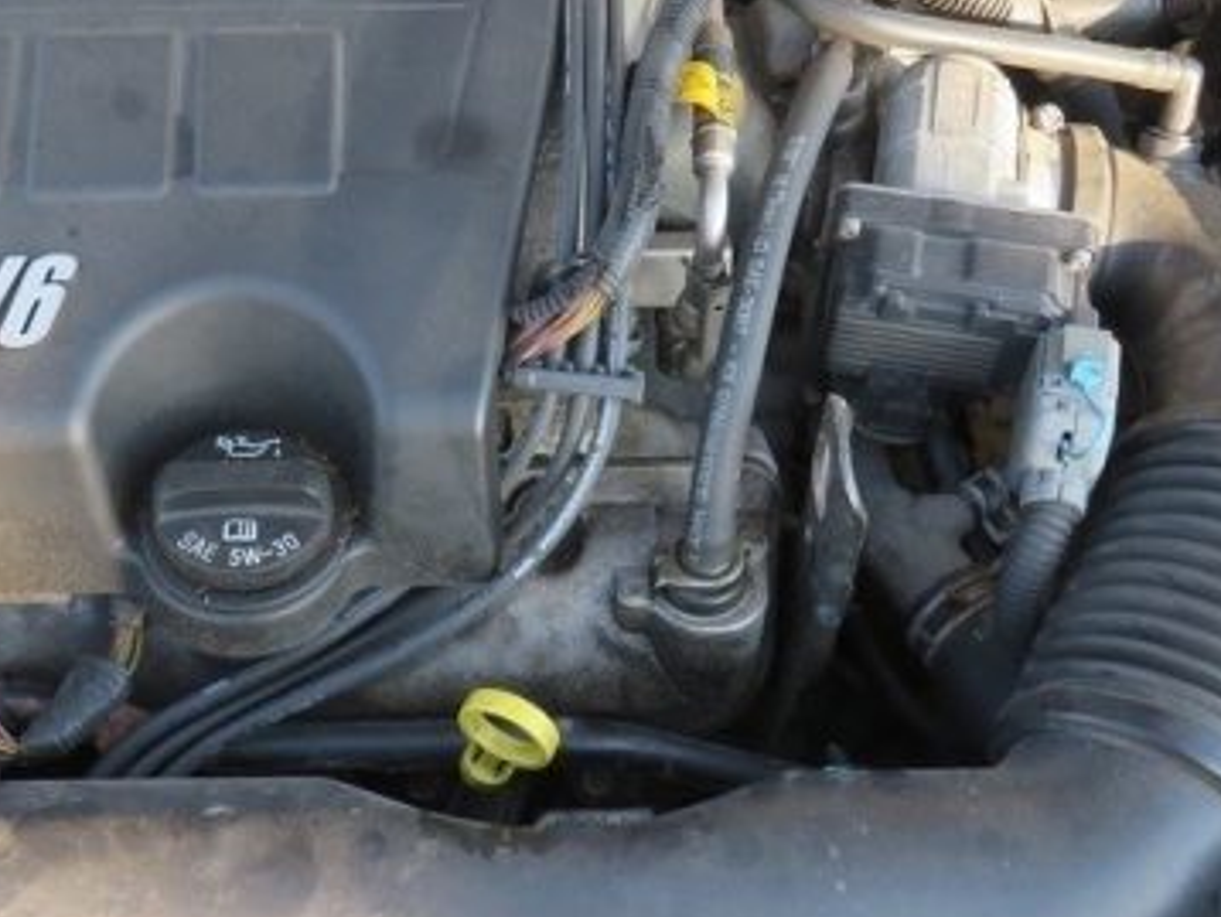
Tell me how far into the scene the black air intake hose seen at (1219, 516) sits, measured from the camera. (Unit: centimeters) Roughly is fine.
approximately 93 centimeters

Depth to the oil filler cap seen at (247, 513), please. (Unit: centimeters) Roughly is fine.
approximately 87 centimeters

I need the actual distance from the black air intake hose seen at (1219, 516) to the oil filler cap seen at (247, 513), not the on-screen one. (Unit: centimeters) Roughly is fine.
approximately 34 centimeters

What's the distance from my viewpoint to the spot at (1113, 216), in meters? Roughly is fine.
approximately 1.02 meters

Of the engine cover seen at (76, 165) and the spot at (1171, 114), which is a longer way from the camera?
the spot at (1171, 114)

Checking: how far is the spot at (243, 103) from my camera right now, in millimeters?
approximately 896 millimeters

